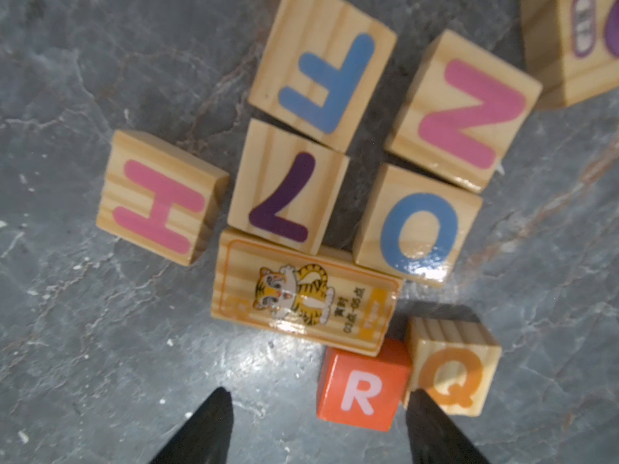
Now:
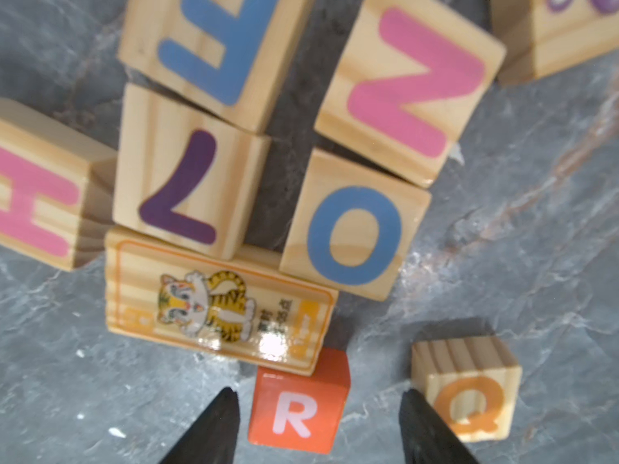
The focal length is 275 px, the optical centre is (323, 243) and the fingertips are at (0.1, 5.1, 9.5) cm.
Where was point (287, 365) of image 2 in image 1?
[357, 347]
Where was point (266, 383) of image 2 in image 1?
[338, 362]
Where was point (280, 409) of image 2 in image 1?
[349, 387]
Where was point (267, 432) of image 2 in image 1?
[336, 409]
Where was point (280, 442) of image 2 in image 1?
[346, 418]
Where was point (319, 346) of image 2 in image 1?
[385, 329]
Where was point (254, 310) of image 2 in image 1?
[333, 297]
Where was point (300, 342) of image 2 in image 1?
[369, 325]
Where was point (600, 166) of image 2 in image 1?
out of view
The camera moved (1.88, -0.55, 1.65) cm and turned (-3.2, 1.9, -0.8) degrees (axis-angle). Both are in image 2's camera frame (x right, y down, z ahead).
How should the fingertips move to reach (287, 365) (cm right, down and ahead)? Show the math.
Match in image 1: (357, 347)
Lens distortion: small
Corrected for the turn = (357, 347) rotated by (3.2, -1.9, 0.8) degrees = (346, 330)
Shift in x = 346 - 287 = 59 px
Pixels from centre = 346 - 323 = 23 px
Depth = (focal length * move right - pixels from centre * move ahead) / shift = (275 * 1.88 - 23 * 1.65) / 59 = (517 - 37.95) / 59 = 479.05 / 59 = 8.1 cm
Right of the camera: about -1.1 cm
Down from the camera: about 3.4 cm
From the fingertips = (right, down, depth) - fingertips = (-1.1, 3.4, 8.1) - (0.1, 5.1, 9.5) = (-1.2, -1.7, -1.4) cm
Would closing now pinch that exact spot? no
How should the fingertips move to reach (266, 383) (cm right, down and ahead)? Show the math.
Match in image 1: (338, 362)
Lens distortion: small
Corrected for the turn = (338, 362) rotated by (3.2, -1.9, 0.8) degrees = (327, 344)
Shift in x = 327 - 266 = 61 px
Pixels from centre = 327 - 323 = 4 px
Depth = (focal length * move right - pixels from centre * move ahead) / shift = (275 * 1.88 - 4 * 1.65) / 61 = (517 - 6.6) / 61 = 510.4 / 61 = 8.4 cm
Right of the camera: about -1.7 cm
Down from the camera: about 4.0 cm
From the fingertips = (right, down, depth) - fingertips = (-1.7, 4.0, 8.4) - (0.1, 5.1, 9.5) = (-1.8, -1.1, -1.1) cm
Would closing now pinch that exact spot? maybe
